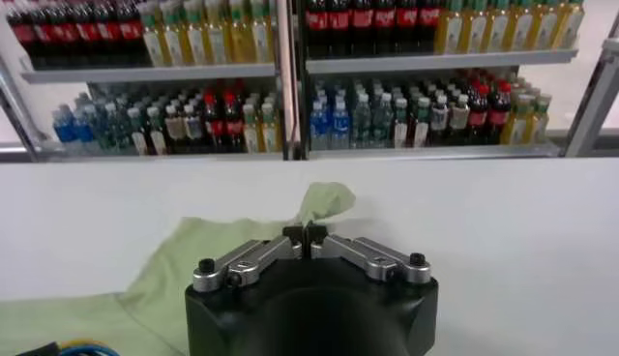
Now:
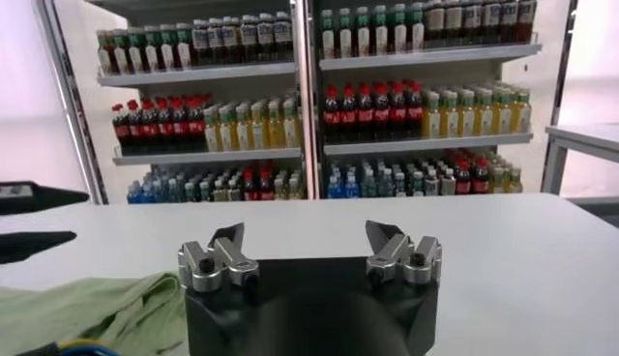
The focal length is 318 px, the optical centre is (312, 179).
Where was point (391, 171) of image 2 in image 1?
[390, 97]
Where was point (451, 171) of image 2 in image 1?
[465, 98]
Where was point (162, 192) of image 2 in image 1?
[98, 120]
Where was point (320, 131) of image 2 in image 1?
[301, 40]
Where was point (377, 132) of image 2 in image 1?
[377, 42]
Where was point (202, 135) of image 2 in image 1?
[141, 43]
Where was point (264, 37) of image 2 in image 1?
out of view
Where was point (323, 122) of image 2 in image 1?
[305, 27]
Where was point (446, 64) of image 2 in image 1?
out of view
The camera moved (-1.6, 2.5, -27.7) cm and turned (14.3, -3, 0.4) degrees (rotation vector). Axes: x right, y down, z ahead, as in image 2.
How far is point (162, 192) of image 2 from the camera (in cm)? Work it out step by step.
In image 1: (98, 120)
Lens distortion: small
Without the rotation = (98, 120) rotated by (-14.3, 3, -0.4) degrees = (124, 202)
Parallax in x = 124 − 162 = -38 px
Pixels from centre = 124 − 312 = -188 px
Depth = (focal length × move right − pixels from centre × move ahead) / parallax = (318 × (-1.6) − (-188) × (-27.7)) / (-38) = (-508.8 − 5207.6) / (-38) = -5716.4 / (-38) = 150.4 cm
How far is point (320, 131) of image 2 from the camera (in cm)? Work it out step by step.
In image 1: (301, 40)
Lens distortion: small
Without the rotation = (301, 40) rotated by (-14.3, 3, -0.4) degrees = (317, 127)
Parallax in y = 127 − 131 = -4 px, too small to triangulate
Depth by eye ≈ 135.7 cm
